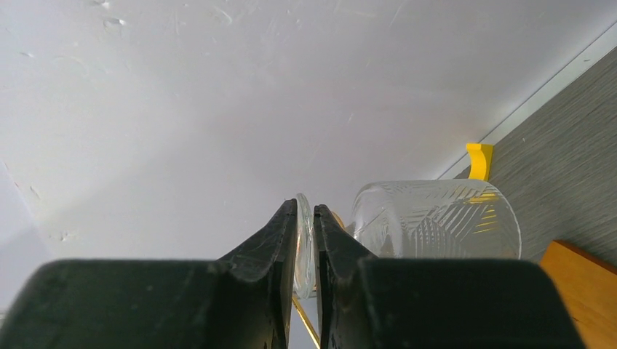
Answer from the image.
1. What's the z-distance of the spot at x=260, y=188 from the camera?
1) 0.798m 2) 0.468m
2
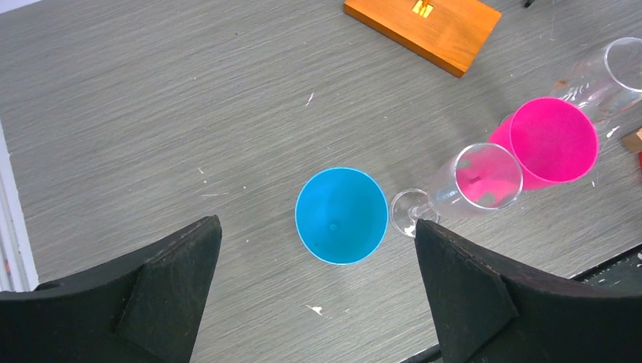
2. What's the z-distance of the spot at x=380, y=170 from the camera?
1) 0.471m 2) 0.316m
1
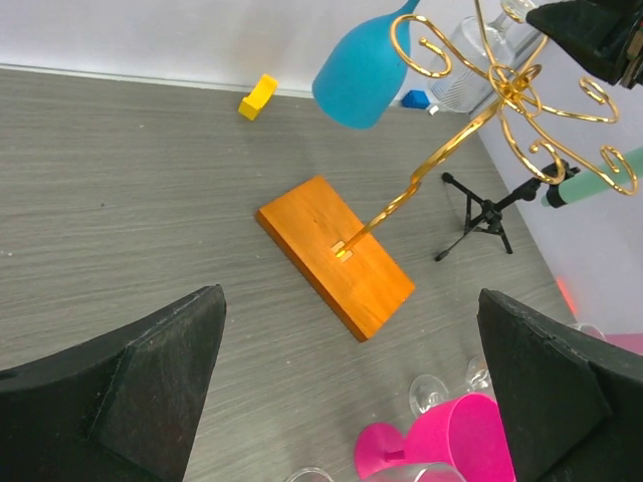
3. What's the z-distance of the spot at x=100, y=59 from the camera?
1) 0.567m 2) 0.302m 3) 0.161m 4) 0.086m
1
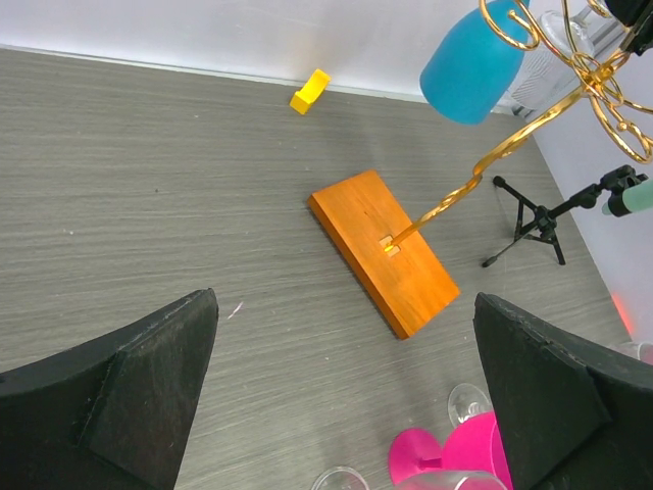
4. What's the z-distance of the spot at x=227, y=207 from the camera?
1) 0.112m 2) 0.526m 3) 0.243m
2
